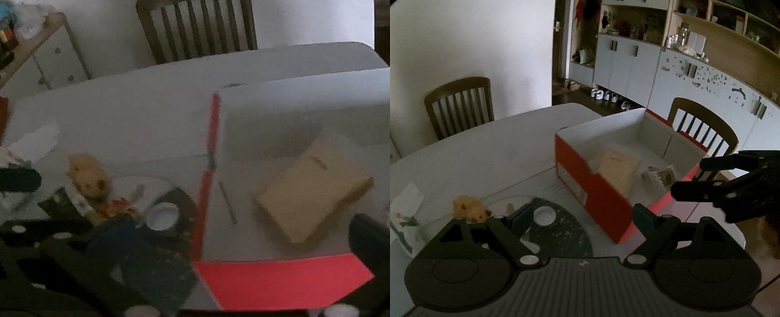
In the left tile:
Need to know if the box at [287, 282] is further from the camera than pixel [205, 45]. (Y/N) -> N
Which is closer: the packet at [312, 189], pixel [165, 142]? -> the packet at [312, 189]
Where along the depth axis is pixel [51, 197], counting from the camera (cm)? No need to be exact. -> 43 cm
Report the point-to-point distance between the box at [287, 282] and the packet at [312, 189]. Use cm. No need to be exact. -> 12 cm
What's the depth of pixel [38, 111] in this frame (cm)? No need to be exact. -> 71 cm
